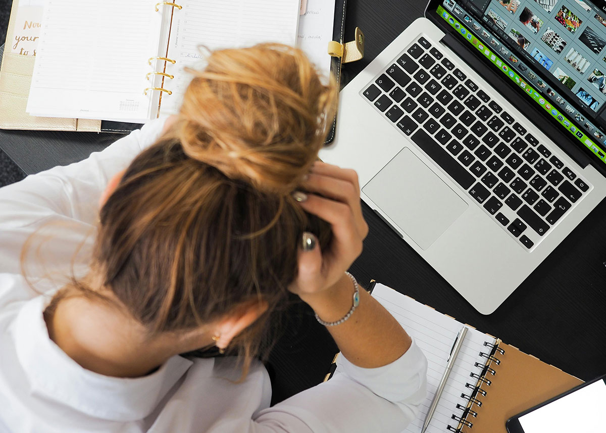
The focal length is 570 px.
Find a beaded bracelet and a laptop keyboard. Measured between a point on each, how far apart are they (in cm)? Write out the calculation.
Beaded bracelet: pixel (352, 306), depth ≈ 59.4 cm
Laptop keyboard: pixel (476, 142), depth ≈ 68.7 cm
Difference across the image ≈ 24.1 cm
Depth difference = 68.7 - 59.4 = 9.3 cm
Distance = √(difference across the image² + depth difference²) = √(24.1² + 9.3²) = 25.8 cm
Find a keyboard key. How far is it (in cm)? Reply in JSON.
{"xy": [443, 159], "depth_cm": 68.8}
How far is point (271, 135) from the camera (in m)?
0.386
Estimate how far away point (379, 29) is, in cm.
72.3
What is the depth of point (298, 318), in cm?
68.3
